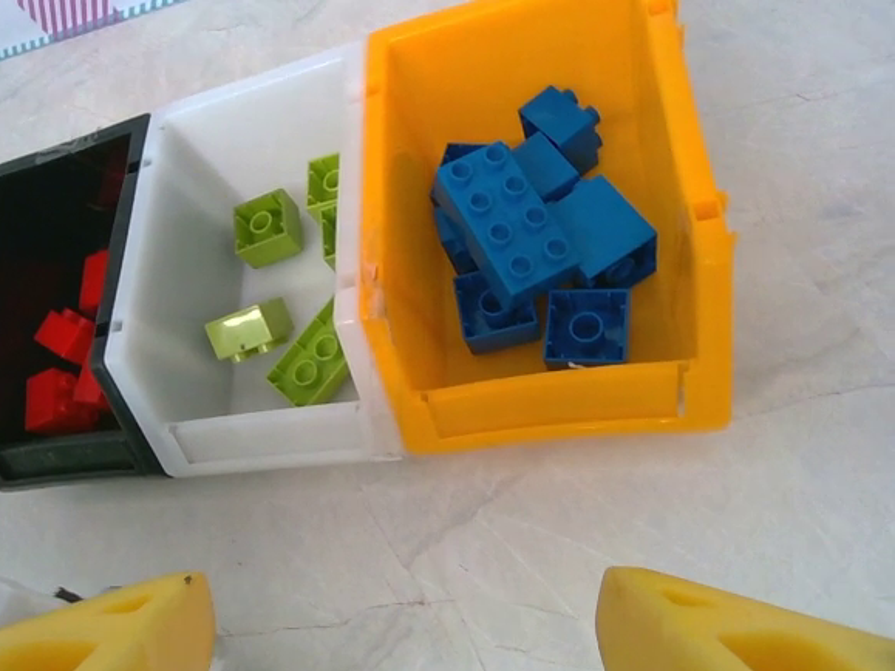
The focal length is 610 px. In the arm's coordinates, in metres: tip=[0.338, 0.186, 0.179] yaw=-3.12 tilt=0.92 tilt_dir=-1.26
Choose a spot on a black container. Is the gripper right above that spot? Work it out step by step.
Black container: at (40, 217)
Going straight down, the gripper lands at: (550, 620)
Offset right in the picture: about -0.270 m
Offset up in the picture: about 0.229 m
Picture right, in the arm's axes = (cos(yaw), sin(yaw)) = (cos(-3.12), sin(-3.12)) = (-1.000, -0.022)
Picture up, in the arm's axes = (-sin(yaw), cos(yaw)) = (0.022, -1.000)
Move = offset right * picture right + offset up * picture up = -0.270 * (-1.000, -0.022) + 0.229 * (0.022, -1.000) = (0.275, -0.223) m
Target = tip + move = (0.338, 0.186) + (0.275, -0.223) = (0.613, -0.037) m
Distance to move = sqrt(0.275^2 + (-0.223)^2) = 0.354 m
Lined up (within 0.02 m)? 0.354 >= 0.02, so no
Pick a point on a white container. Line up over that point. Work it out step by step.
White container: at (226, 146)
Going straight down, the gripper lands at: (550, 620)
Offset right in the picture: about -0.134 m
Offset up in the picture: about 0.233 m
Picture right, in the arm's axes = (cos(yaw), sin(yaw)) = (cos(-3.12), sin(-3.12)) = (-1.000, -0.022)
Picture up, in the arm's axes = (-sin(yaw), cos(yaw)) = (0.022, -1.000)
Move = offset right * picture right + offset up * picture up = -0.134 * (-1.000, -0.022) + 0.233 * (0.022, -1.000) = (0.139, -0.230) m
Target = tip + move = (0.338, 0.186) + (0.139, -0.230) = (0.477, -0.044) m
Distance to move = sqrt(0.139^2 + (-0.230)^2) = 0.269 m
Lined up already (within 0.02 m)? 0.269 >= 0.02, so no
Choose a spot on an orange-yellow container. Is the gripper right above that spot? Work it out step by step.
Orange-yellow container: at (450, 76)
Going straight down, the gripper lands at: (550, 620)
Offset right in the picture: about -0.012 m
Offset up in the picture: about 0.231 m
Picture right, in the arm's axes = (cos(yaw), sin(yaw)) = (cos(-3.12), sin(-3.12)) = (-1.000, -0.022)
Picture up, in the arm's axes = (-sin(yaw), cos(yaw)) = (0.022, -1.000)
Move = offset right * picture right + offset up * picture up = -0.012 * (-1.000, -0.022) + 0.231 * (0.022, -1.000) = (0.017, -0.231) m
Target = tip + move = (0.338, 0.186) + (0.017, -0.231) = (0.355, -0.045) m
Distance to move = sqrt(0.017^2 + (-0.231)^2) = 0.232 m
Lined up (within 0.02 m)? 0.232 >= 0.02, so no
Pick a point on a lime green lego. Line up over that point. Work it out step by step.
Lime green lego: at (268, 220)
Going straight down, the gripper lands at: (550, 620)
Offset right in the picture: about -0.129 m
Offset up in the picture: about 0.210 m
Picture right, in the arm's axes = (cos(yaw), sin(yaw)) = (cos(-3.12), sin(-3.12)) = (-1.000, -0.022)
Picture up, in the arm's axes = (-sin(yaw), cos(yaw)) = (0.022, -1.000)
Move = offset right * picture right + offset up * picture up = -0.129 * (-1.000, -0.022) + 0.210 * (0.022, -1.000) = (0.134, -0.207) m
Target = tip + move = (0.338, 0.186) + (0.134, -0.207) = (0.472, -0.021) m
Distance to move = sqrt(0.134^2 + (-0.207)^2) = 0.247 m
Lined up already (within 0.02 m)? 0.247 >= 0.02, so no
